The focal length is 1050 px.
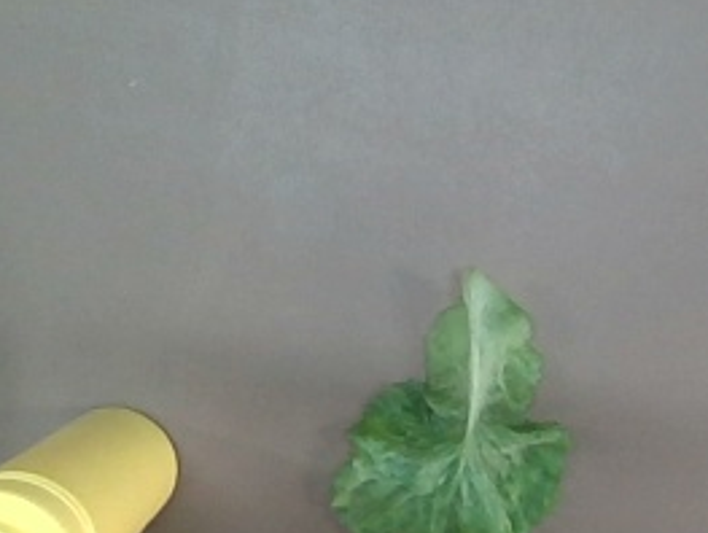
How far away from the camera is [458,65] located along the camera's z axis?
1.768ft

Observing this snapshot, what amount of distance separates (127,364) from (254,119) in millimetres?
143

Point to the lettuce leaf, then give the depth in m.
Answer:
(458, 458), 0.533 m

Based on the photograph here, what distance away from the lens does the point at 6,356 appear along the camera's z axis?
0.562m

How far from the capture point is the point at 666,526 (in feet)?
1.789

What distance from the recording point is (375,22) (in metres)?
0.540

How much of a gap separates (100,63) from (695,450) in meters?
0.367

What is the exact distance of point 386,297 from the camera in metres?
0.548

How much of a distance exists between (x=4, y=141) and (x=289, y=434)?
207 millimetres

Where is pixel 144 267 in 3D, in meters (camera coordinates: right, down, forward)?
(-0.107, 0.002, 0.555)

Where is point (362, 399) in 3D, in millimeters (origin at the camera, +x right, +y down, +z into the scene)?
(5, 71, 552)

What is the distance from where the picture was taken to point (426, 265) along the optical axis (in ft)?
1.791

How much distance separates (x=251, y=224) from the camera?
550 mm

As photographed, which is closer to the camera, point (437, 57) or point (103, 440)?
point (103, 440)

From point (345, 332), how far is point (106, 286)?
12.6 centimetres

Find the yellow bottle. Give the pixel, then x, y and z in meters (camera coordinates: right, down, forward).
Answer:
[44,531], at (-0.118, 0.102, 0.401)

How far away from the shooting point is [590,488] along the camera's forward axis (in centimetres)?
54.7

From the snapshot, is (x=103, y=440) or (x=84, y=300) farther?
(x=84, y=300)

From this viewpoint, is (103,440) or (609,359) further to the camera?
(609,359)
